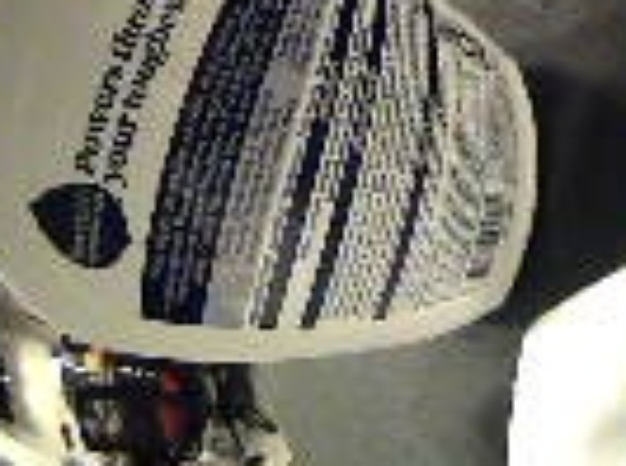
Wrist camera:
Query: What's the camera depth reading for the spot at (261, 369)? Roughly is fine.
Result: 27 cm
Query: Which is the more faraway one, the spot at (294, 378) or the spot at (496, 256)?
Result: the spot at (294, 378)
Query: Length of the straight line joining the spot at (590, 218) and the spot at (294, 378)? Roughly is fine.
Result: 19 cm
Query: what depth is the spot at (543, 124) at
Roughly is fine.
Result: 10 cm
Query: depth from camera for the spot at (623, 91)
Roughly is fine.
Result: 8 cm
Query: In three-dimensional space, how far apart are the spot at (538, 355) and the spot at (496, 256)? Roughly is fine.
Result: 3 cm
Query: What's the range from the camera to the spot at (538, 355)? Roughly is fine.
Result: 9 cm
